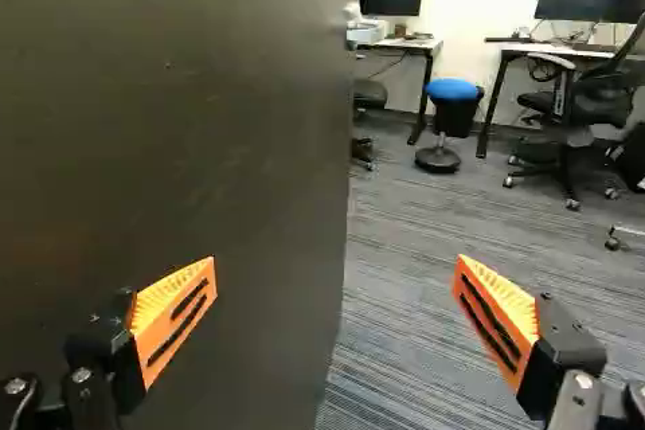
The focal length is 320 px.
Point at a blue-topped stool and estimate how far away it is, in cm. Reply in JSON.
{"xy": [456, 98], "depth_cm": 195.8}
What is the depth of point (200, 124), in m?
0.198
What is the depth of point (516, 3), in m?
2.371
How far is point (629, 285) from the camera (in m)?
1.373
